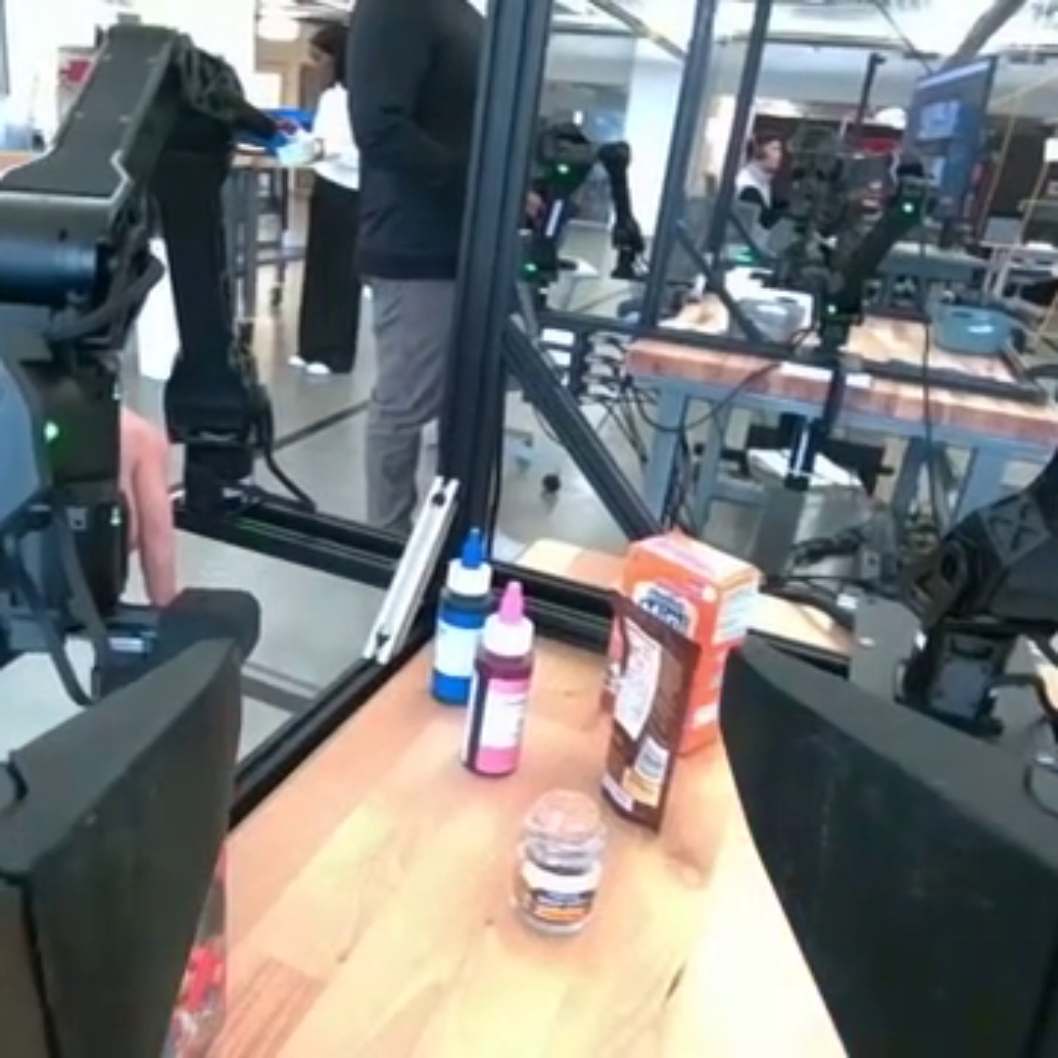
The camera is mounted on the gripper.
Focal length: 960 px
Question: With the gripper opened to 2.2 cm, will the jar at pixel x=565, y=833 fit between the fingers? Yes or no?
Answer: No

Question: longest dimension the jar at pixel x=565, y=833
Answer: It's 6.8 cm long.

